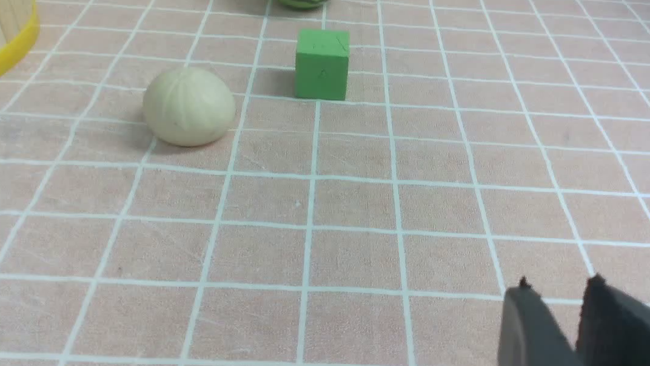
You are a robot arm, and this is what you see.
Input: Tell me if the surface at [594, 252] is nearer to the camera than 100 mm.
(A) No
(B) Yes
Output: A
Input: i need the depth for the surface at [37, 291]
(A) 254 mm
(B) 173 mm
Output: A
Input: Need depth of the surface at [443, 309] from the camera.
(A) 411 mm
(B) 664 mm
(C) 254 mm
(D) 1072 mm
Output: C
